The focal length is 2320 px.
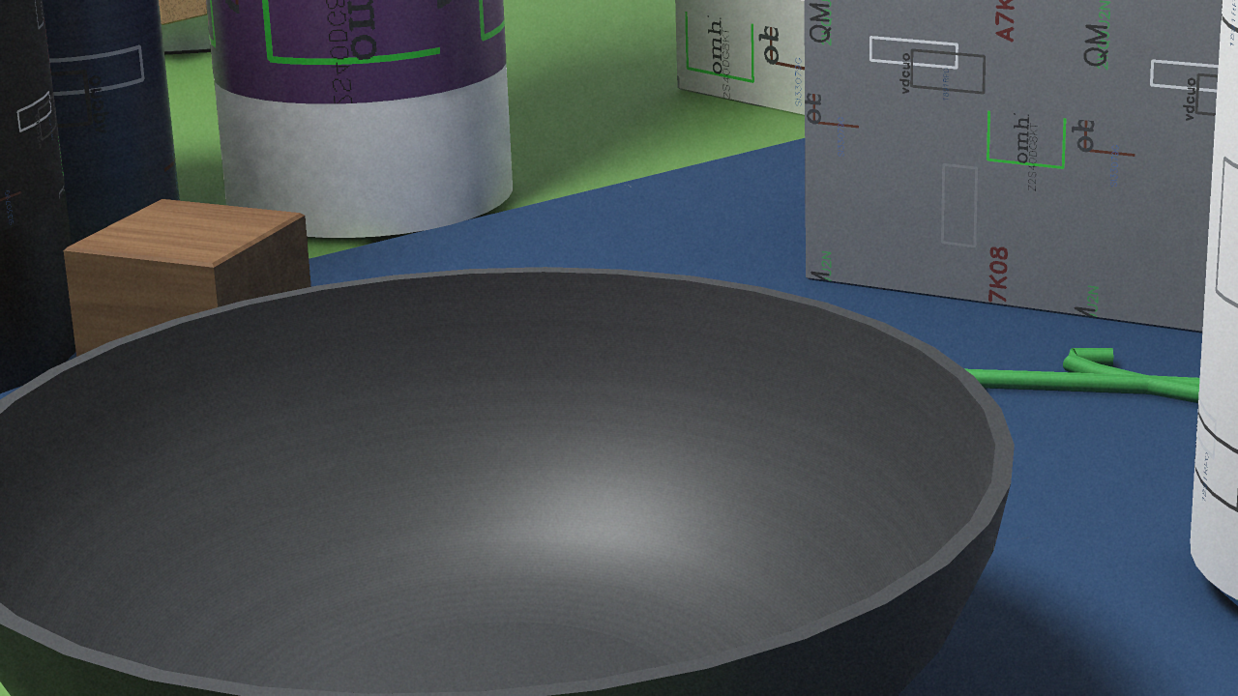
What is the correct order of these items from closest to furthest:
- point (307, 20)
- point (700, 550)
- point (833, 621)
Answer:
point (833, 621) < point (700, 550) < point (307, 20)

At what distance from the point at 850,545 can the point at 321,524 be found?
0.104m

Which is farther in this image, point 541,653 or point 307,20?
point 307,20

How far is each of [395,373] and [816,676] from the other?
164mm

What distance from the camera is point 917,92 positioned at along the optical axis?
0.590 m

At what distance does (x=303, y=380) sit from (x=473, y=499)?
41 millimetres

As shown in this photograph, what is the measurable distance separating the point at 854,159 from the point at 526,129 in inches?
8.08

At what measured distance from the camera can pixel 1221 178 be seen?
415 mm

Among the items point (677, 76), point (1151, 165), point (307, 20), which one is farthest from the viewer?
point (677, 76)

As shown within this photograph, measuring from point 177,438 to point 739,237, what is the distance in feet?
0.839

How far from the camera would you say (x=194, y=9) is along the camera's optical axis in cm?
88.5

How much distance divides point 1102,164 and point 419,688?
24.8 cm

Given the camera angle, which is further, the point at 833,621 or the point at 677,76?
the point at 677,76

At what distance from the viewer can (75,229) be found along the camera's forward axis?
65.9 cm

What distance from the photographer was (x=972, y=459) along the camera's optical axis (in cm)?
39.0

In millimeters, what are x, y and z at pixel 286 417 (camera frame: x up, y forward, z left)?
(-14, 453, 65)

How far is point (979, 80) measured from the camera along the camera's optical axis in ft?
1.907

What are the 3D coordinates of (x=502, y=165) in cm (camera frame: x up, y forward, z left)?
(5.5, 69.7, 3.5)

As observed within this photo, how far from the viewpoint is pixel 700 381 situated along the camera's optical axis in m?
0.454

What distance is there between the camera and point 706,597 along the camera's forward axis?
43.2 cm

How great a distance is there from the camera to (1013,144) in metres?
0.583

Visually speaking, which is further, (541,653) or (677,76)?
(677,76)

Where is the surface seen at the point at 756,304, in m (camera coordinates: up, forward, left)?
(0.008, 0.447, -0.027)
